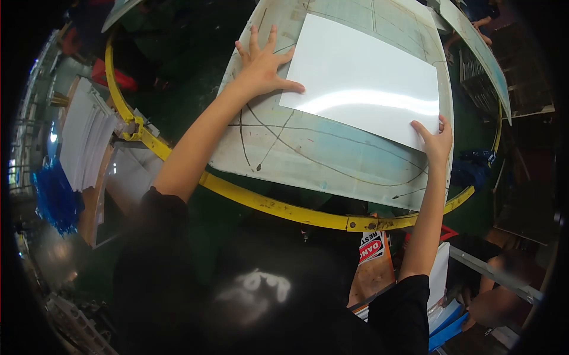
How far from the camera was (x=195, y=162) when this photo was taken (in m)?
0.246

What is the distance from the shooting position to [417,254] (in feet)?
0.871

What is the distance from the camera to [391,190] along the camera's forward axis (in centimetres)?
33.8

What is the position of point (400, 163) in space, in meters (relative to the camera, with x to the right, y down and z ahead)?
(0.238, -0.036, 0.331)

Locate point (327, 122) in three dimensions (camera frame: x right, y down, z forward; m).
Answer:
(0.072, -0.107, 0.316)

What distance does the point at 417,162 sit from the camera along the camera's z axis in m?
0.337

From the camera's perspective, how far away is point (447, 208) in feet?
1.681

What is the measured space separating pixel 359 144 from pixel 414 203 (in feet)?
0.642

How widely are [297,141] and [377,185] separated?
18.1 cm

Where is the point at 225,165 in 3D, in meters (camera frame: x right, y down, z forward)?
(-0.111, -0.028, 0.307)

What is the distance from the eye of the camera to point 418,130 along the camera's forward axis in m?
0.301

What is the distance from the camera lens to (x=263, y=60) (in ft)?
0.823

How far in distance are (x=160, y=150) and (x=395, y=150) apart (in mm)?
610

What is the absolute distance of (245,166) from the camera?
31.0cm

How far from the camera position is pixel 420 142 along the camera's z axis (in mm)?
305
